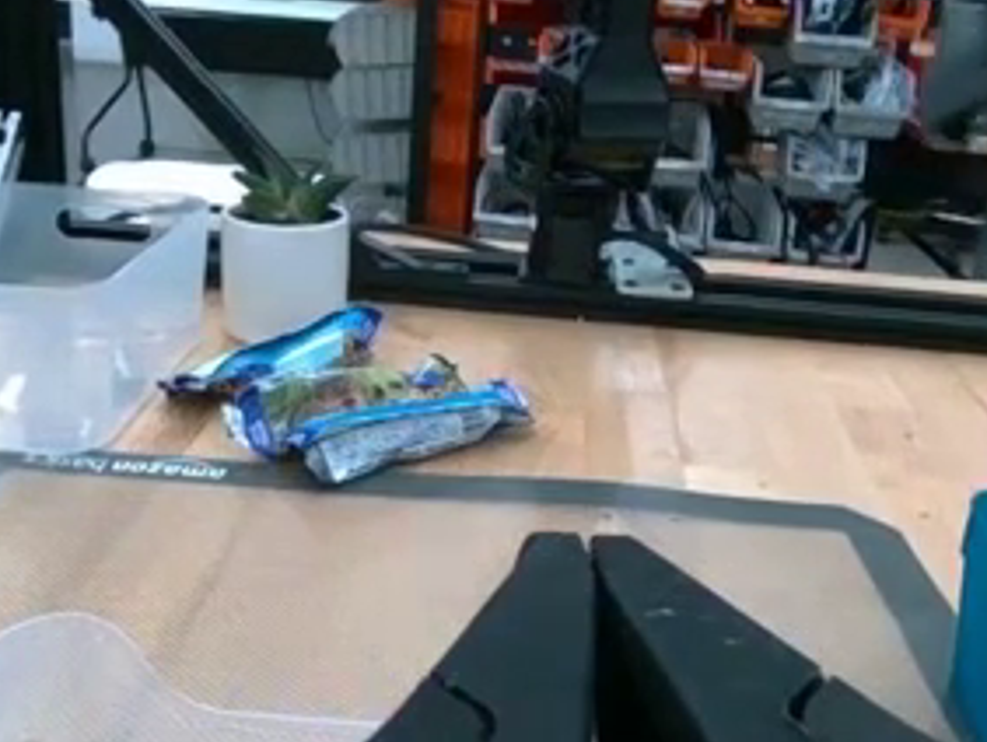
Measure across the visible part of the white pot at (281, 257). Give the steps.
Real span ≈ 7.4 cm
Edge pixels: (221, 277), (347, 273)
Span in the image = sqrt((347 - 221)^2 + (277 - 273)^2) = 126 px
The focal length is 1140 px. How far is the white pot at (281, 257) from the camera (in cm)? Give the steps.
Depth = focal length * real span / span in the image = 1140 * 7.4 / 126 = 67.0 cm
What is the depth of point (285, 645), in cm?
41.0
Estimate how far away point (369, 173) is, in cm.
293.5
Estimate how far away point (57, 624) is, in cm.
40.9
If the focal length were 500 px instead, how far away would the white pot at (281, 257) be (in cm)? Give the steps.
Depth = focal length * real span / span in the image = 500 * 7.4 / 126 = 29.4 cm
